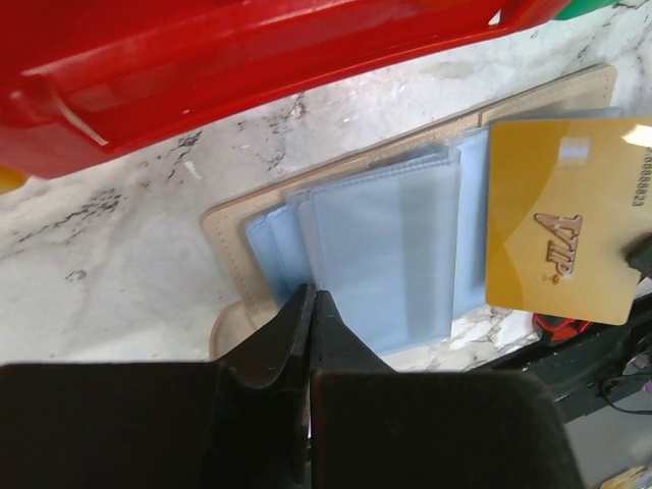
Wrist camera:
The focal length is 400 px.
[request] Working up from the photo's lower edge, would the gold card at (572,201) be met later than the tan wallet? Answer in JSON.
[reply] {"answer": "no"}
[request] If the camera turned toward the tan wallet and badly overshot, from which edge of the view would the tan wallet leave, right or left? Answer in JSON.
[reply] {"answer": "left"}
